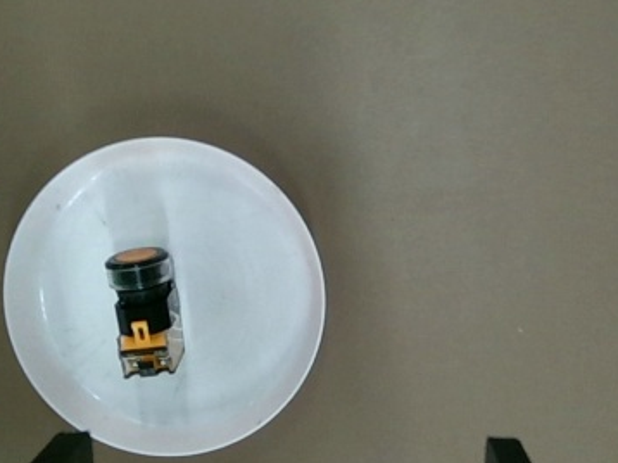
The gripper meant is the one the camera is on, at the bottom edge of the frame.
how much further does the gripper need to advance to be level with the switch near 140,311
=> 19.7 cm.
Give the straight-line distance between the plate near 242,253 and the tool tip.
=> 23.2 cm.
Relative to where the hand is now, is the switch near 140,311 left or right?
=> Left.
